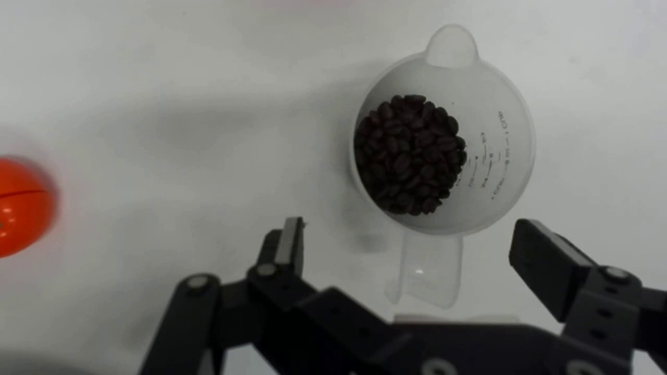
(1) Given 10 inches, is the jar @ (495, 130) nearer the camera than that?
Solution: Yes.
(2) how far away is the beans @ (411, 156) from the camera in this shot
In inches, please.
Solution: 8.8 inches.
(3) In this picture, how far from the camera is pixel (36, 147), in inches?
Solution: 10.0 inches.
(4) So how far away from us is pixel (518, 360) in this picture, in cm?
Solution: 8.6 centimetres.
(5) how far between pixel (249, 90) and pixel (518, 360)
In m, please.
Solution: 0.227 metres.
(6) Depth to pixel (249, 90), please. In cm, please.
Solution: 26.1 centimetres.
